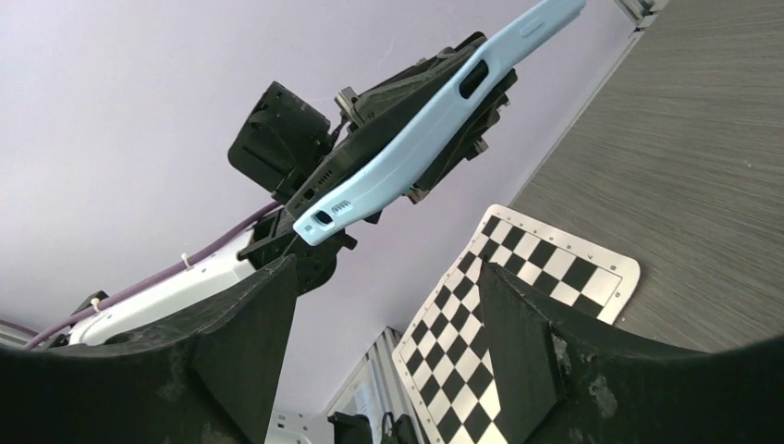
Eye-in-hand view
Straight-line range from the fingertips to the blue case @ column 390, row 173: 5.7 cm.
